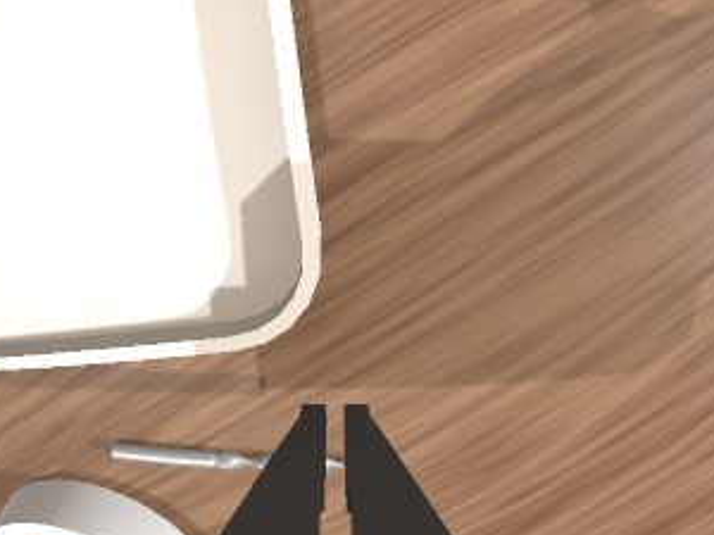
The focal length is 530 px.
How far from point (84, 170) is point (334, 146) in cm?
6.6

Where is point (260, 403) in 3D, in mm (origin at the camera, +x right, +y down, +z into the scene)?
(-29, 41, 154)

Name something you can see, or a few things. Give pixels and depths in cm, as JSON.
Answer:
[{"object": "tray", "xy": [91, 117], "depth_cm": 12.1}]

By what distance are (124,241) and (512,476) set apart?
0.15 metres

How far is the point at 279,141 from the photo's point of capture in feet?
0.41

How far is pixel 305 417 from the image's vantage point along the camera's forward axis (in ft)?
0.43

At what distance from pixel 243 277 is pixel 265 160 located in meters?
0.03

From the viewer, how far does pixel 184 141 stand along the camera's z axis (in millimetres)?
125

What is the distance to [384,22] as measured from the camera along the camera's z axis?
12.1 centimetres

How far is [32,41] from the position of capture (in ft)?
0.37

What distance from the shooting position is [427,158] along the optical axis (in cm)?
13.3

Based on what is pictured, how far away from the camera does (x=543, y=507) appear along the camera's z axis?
177mm

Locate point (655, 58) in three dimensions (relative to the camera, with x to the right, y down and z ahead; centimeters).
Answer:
(8.5, -5.9, 12.6)

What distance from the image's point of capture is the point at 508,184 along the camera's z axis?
0.14m
